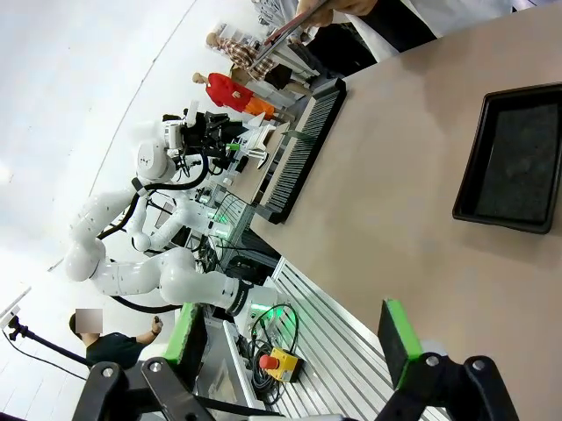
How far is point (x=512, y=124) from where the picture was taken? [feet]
1.0ft
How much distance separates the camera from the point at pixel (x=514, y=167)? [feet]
1.0ft
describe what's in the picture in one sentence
a tilted view from a robot's gripper shows a tan tabletop with a black container on it, white robot arms beside it, and some people in the background.
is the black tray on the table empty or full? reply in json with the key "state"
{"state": "empty"}
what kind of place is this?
it looks like a robotics lab or workshop with a light floor.
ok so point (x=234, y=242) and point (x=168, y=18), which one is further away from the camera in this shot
point (x=168, y=18)
